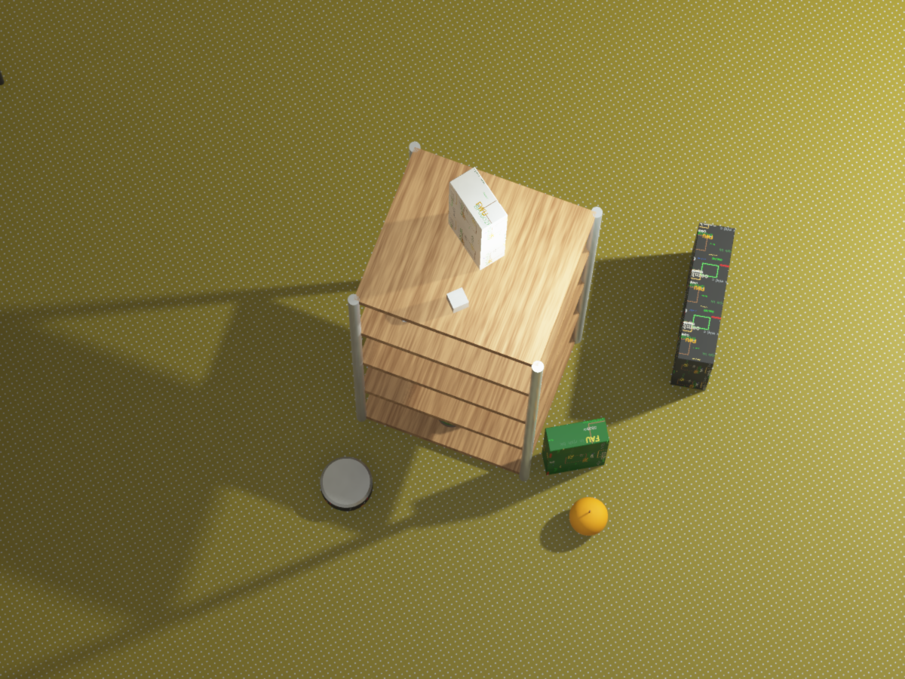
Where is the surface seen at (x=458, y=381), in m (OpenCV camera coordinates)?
(0.010, 0.064, 5.101)

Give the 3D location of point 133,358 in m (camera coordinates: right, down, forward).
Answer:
(-0.526, 0.032, 5.461)

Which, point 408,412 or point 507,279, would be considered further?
point 408,412

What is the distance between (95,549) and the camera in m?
5.37

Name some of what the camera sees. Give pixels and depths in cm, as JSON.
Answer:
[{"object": "cube", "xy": [457, 300], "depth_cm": 477.1}, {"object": "box", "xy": [575, 446], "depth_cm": 526.2}]

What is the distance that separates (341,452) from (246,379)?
0.654ft

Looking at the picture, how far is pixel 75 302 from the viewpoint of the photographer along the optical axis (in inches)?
216.03

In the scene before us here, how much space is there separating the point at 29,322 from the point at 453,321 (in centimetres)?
98.2

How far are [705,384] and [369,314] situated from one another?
2.348 ft

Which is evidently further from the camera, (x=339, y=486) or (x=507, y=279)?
(x=339, y=486)

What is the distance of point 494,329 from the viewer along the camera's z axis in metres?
4.79

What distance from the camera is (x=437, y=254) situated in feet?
15.80

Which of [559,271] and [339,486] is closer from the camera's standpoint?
[559,271]

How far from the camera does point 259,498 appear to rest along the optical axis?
539.8 cm

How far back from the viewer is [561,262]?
4814 mm

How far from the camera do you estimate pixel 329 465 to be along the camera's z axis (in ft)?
17.64

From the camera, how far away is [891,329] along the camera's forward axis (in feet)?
18.00

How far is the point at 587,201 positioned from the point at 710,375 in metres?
0.39
